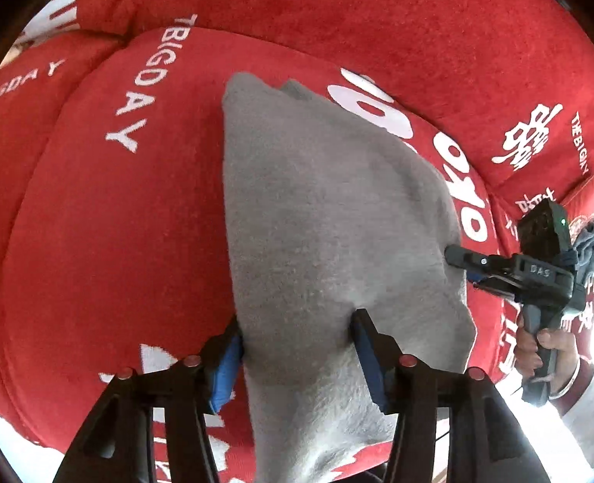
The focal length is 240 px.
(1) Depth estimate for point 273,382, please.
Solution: 3.8 in
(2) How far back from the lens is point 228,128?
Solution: 5.4 in
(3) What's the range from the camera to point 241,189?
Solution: 4.9 in
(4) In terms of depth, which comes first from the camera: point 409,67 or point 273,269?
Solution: point 273,269
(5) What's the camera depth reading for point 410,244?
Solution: 6.2 in
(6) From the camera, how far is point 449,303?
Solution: 6.4 in
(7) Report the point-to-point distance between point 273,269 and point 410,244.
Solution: 4.1 in
